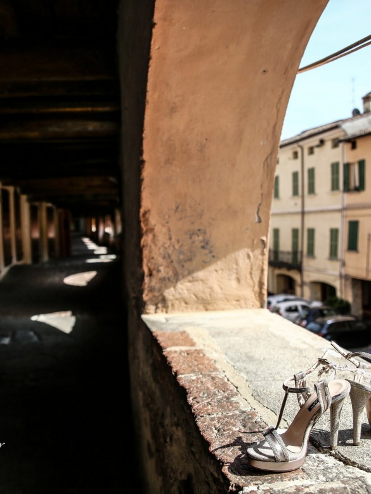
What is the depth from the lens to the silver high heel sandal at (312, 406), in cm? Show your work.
Edge pixels: (325, 358), (265, 470)
Real size parallel to the image plane ~ 29.0 cm
Size in pixels = sqrt((325 - 265)**2 + (470 - 358)**2) = 127 px
Focal length ~ 410 px
Distance = focal length * real size / size in pixels = 410 * 29.0 / 127 = 93.6 cm
